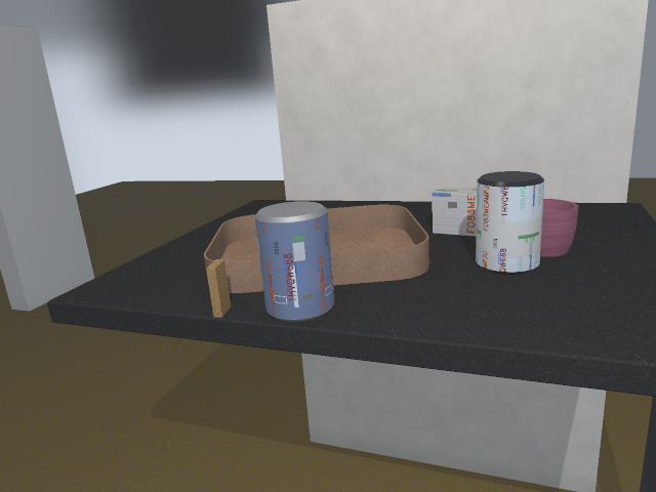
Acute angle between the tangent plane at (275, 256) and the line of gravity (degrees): 0 deg
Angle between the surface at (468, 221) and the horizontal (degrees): 90 deg
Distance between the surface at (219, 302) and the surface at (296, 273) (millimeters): 97 millimeters
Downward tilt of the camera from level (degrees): 18 deg
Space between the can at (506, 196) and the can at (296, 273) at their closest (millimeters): 191 millimeters
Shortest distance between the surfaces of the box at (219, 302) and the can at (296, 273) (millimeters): 42 millimeters
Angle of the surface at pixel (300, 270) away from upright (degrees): 0 deg
